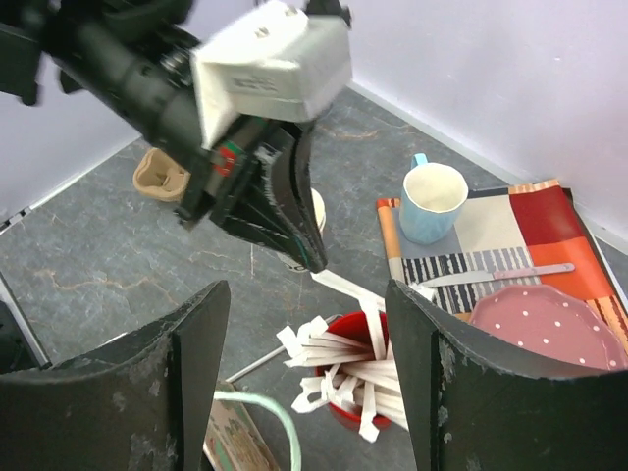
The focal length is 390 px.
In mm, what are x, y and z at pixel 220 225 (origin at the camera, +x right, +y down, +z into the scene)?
(-62, -8, 259)

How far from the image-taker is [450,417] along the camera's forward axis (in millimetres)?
84

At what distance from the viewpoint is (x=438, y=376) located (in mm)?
91

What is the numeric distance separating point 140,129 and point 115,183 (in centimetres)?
56.3

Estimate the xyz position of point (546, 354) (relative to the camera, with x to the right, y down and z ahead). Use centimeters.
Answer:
(30.1, 15.2, 48.9)

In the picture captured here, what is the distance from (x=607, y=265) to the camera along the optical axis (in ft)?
1.81

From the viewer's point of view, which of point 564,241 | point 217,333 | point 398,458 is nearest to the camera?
point 217,333

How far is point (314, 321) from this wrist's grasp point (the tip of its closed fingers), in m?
0.20

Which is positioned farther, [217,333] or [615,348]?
[615,348]

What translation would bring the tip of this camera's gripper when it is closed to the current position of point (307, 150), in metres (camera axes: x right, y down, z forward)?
(-0.001, -0.071, 0.074)

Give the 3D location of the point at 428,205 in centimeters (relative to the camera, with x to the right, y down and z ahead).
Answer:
(17.7, -4.7, 58.6)

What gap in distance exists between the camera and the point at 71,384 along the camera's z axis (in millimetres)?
54

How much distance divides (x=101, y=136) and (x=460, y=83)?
70.1 centimetres

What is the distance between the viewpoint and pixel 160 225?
65.4cm

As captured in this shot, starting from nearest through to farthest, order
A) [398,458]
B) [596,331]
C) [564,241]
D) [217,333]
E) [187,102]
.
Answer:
[217,333]
[187,102]
[398,458]
[596,331]
[564,241]

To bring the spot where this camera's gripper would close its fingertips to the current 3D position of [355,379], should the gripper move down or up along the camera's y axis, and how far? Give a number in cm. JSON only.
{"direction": "down", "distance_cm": 12.3}

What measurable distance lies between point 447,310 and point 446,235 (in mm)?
123

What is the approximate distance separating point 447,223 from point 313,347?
0.939ft

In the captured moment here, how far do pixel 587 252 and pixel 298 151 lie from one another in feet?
1.77

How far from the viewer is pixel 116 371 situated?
0.07 meters

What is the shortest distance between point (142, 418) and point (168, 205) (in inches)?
25.42

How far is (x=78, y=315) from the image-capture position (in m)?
0.58

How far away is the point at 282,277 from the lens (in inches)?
23.11

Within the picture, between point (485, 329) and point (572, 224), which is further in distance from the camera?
point (572, 224)

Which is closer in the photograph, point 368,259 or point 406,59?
point 368,259

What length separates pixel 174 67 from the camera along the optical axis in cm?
20.2

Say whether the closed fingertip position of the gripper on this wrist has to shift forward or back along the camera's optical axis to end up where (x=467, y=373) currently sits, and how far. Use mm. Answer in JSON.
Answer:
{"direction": "back", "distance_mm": 75}
